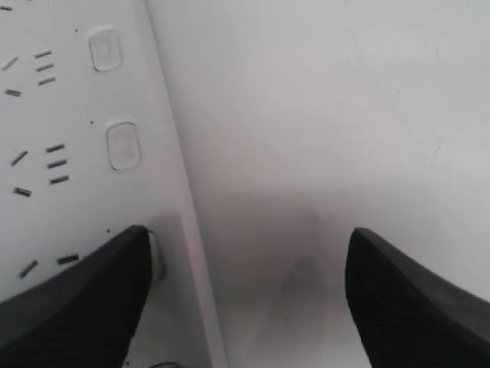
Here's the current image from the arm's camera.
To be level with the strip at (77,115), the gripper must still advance 4.1 centimeters.
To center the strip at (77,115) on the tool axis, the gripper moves 6.4 centimeters left and 4.2 centimeters up.
